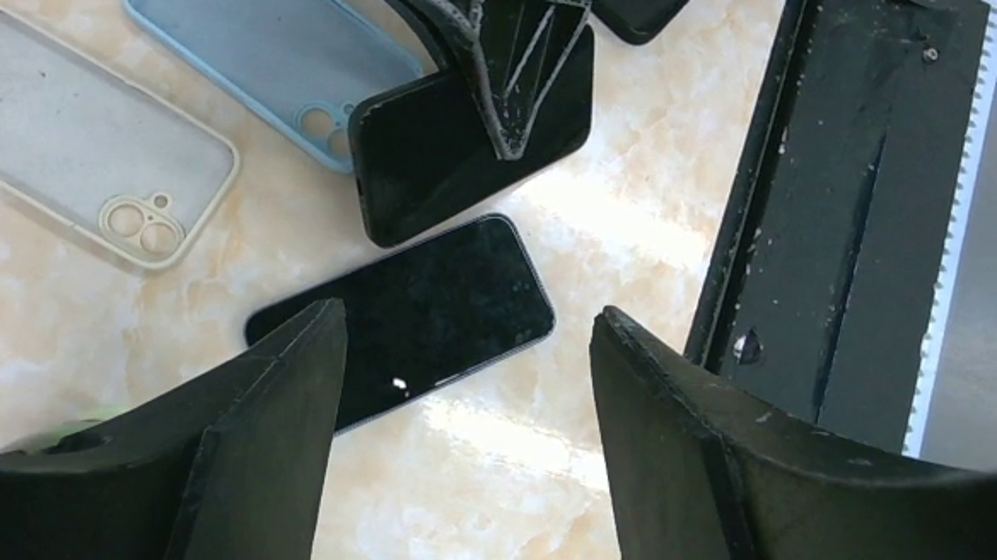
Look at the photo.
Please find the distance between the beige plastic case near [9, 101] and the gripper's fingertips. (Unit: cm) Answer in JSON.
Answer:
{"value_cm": 30.0}
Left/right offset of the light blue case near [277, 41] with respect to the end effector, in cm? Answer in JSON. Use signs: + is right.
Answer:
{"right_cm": -10.0}
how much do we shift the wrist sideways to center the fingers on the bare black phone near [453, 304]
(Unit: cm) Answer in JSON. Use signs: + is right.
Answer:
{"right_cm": -0.5}
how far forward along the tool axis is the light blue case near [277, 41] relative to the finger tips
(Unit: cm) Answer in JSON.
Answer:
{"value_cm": 22.4}
